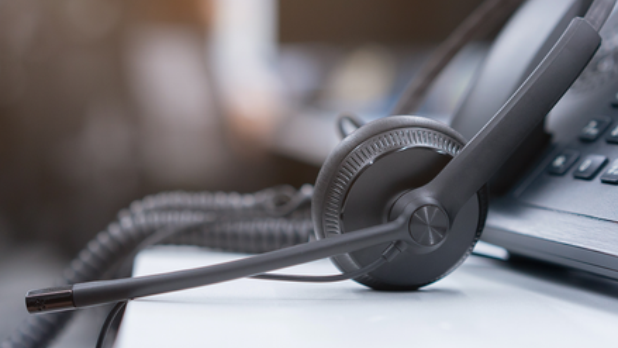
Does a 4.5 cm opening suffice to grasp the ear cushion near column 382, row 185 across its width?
no

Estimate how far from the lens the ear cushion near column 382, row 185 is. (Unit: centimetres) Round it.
34 cm

